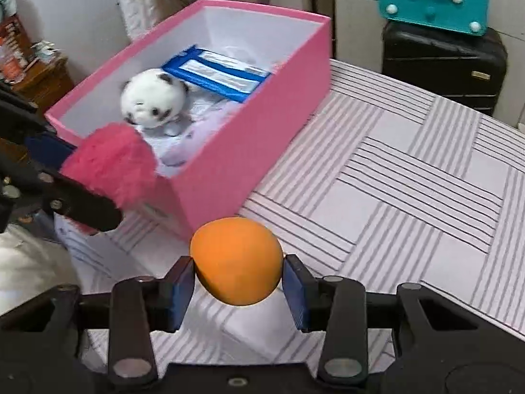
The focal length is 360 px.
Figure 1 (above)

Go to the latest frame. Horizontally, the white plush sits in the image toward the left.
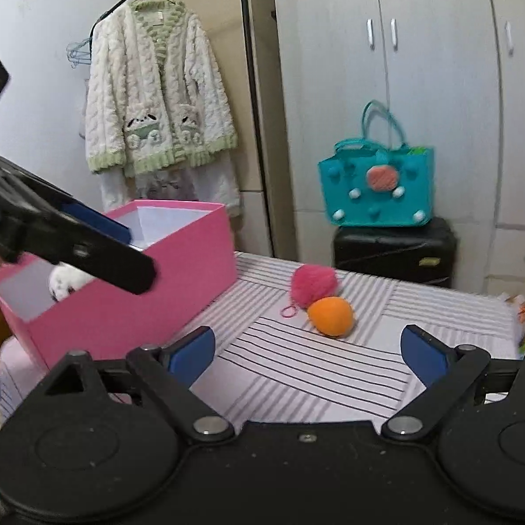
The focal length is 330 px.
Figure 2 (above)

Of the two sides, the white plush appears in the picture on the left.
